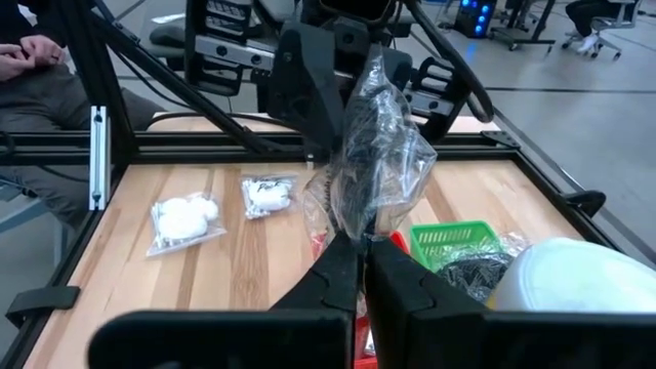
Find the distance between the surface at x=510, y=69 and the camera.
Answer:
380.6 centimeters
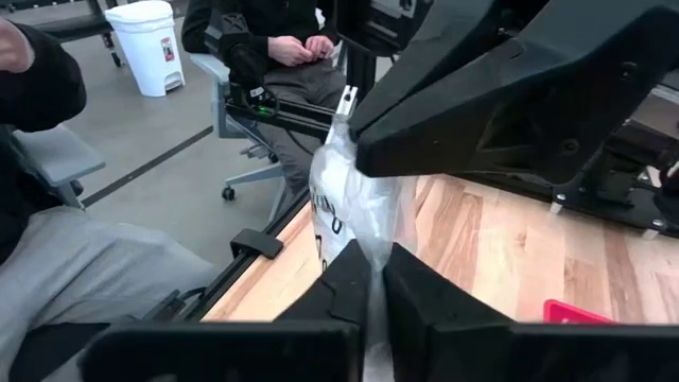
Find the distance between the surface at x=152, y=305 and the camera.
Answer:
69.3 centimeters
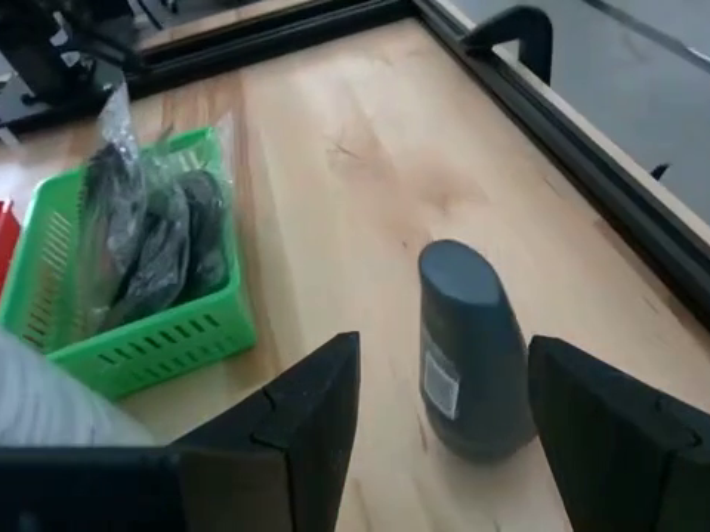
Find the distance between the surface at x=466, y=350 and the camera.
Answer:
12.9 centimeters
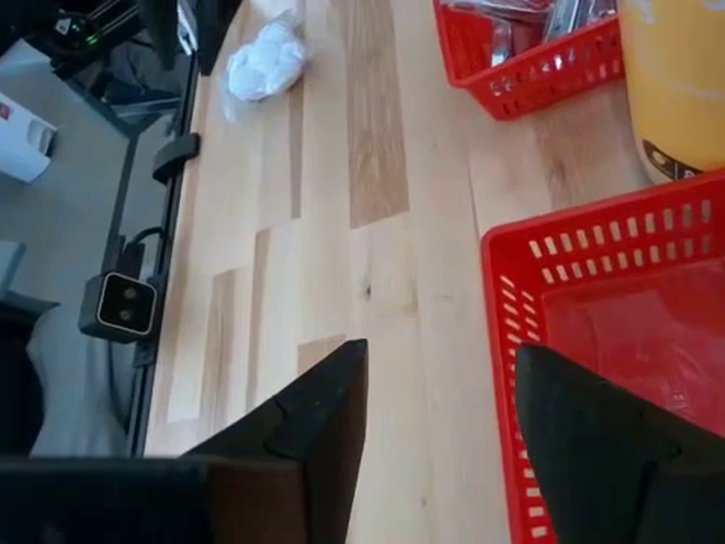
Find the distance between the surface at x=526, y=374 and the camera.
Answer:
9.4 centimeters
